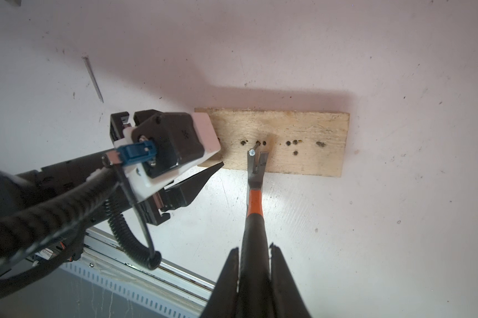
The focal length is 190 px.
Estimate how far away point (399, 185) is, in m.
0.277
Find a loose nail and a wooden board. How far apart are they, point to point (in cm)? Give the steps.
Loose nail: pixel (93, 78), depth ≈ 30.3 cm
Wooden board: pixel (311, 156), depth ≈ 24.6 cm
Difference across the image ≈ 35.8 cm
Depth difference = 30.3 - 24.6 = 5.7 cm
Total distance = √(difference across the image² + depth difference²) = √(35.8² + 5.7²) = 36.3 cm
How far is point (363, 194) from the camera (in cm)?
28.7
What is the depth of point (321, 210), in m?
0.303
